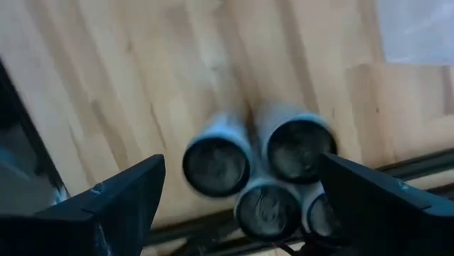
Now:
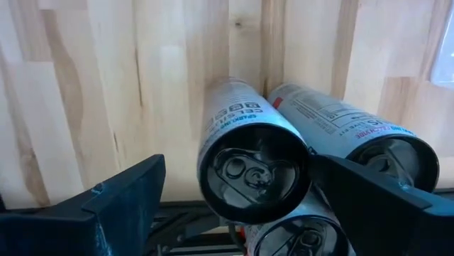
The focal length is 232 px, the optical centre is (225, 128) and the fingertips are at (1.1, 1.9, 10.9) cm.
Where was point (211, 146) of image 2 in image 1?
[183, 157]
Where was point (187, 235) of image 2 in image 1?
[220, 237]
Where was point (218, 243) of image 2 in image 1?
[245, 243]
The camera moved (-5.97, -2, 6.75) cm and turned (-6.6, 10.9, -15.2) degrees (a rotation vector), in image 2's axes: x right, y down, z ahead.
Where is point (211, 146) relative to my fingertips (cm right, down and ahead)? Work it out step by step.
Match in image 1: (183, 157)
Lens distortion: small
Without the rotation = (183, 157) rotated by (6.6, -10.9, 15.2) degrees = (133, 113)
Disparity in x = 133 − 211 = -78 px
Pixels from centre = 133 − 225 = -92 px
Depth = (focal length × move right − pixels from centre × move ahead) ÷ disparity = (232 × (-5.97) − (-92) × 6.75) ÷ (-78) = (-1385.04 − (-621)) ÷ (-78) = -764.04 ÷ (-78) = 9.8 cm
Right of the camera = (x − centre x) × depth ÷ focal length = (211 − 225) × 9.8 ÷ 232 = -0.6 cm
Down from the camera = (y − centre y) × depth ÷ focal length = (146 − 128) × 9.8 ÷ 232 = 0.8 cm
Offset = (right, down, depth) − fingertips = (-0.6, 0.8, 9.8) − (1.1, 1.9, 10.9) = (-1.7, -1.1, -1.1) cm
Between the fingers? maybe
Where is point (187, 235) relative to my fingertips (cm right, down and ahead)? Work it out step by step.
Match in image 1: (220, 237)
Lens distortion: small
Without the rotation = (220, 237) rotated by (6.6, -10.9, 15.2) degrees = (152, 198)
Disparity in y = 198 − 235 = -37 px
Pixels from centre = 198 − 128 = 70 px
Depth = (focal length × move down − pixels from centre × move ahead) ÷ disparity = (232 × (-2) − 70 × 6.75) ÷ (-37) = (-464 − 472.5) ÷ (-37) = -936.5 ÷ (-37) = 25.3 cm
Right of the camera = (x − centre x) × depth ÷ focal length = (187 − 225) × 25.3 ÷ 232 = -4.1 cm
Down from the camera = (y − centre y) × depth ÷ focal length = (235 − 128) × 25.3 ÷ 232 = 11.7 cm
Offset = (right, down, depth) − fingertips = (-4.1, 11.7, 25.3) − (1.1, 1.9, 10.9) = (-5.2, 9.8, 14.4) cm
Between the fingers? no
